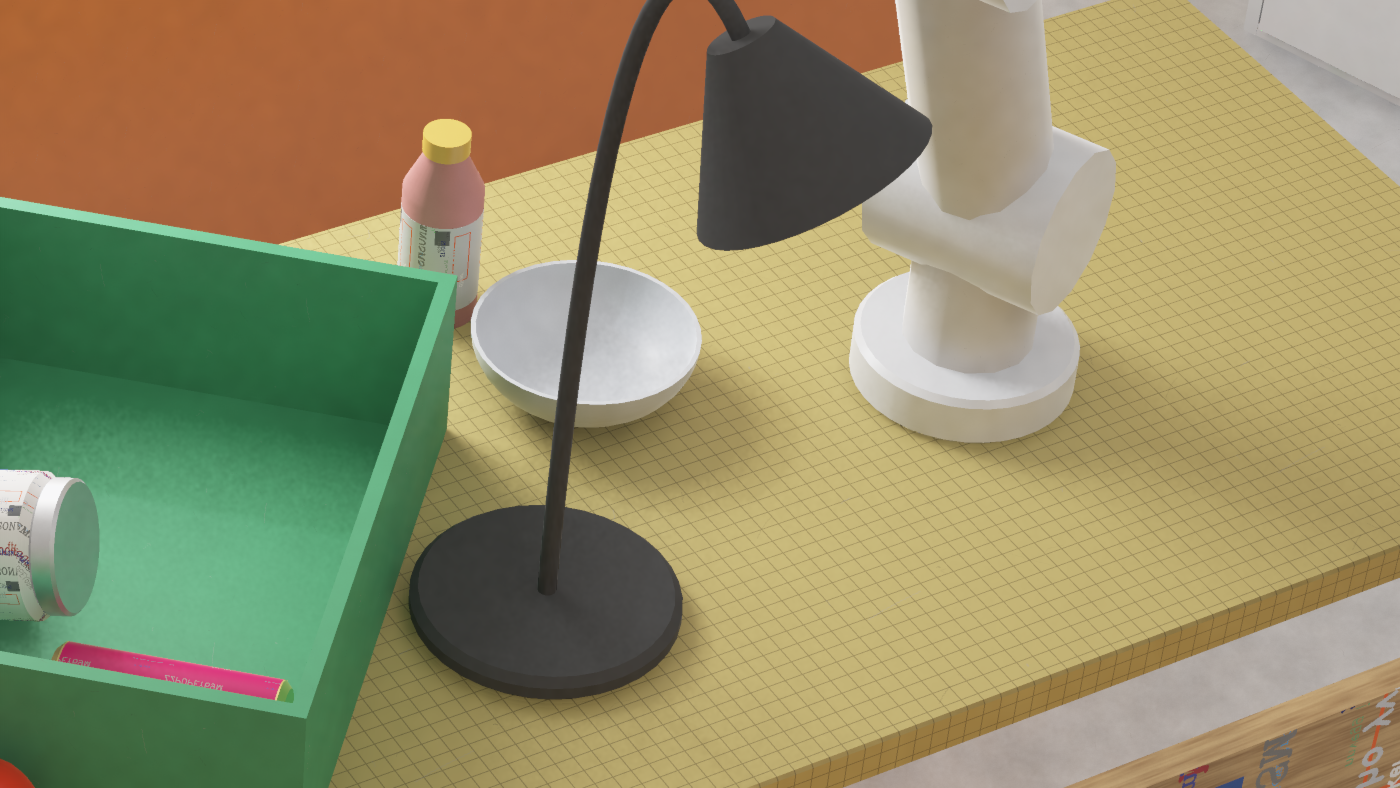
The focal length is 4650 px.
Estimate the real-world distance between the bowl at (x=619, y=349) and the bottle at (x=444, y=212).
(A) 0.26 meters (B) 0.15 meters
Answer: B
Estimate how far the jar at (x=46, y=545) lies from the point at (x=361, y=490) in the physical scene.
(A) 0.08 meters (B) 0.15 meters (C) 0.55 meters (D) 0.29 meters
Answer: D
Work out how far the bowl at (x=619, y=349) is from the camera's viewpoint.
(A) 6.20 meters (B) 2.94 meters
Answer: B
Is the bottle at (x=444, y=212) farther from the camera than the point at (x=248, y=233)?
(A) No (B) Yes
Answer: A
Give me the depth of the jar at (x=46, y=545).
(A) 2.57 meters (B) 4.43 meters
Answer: A
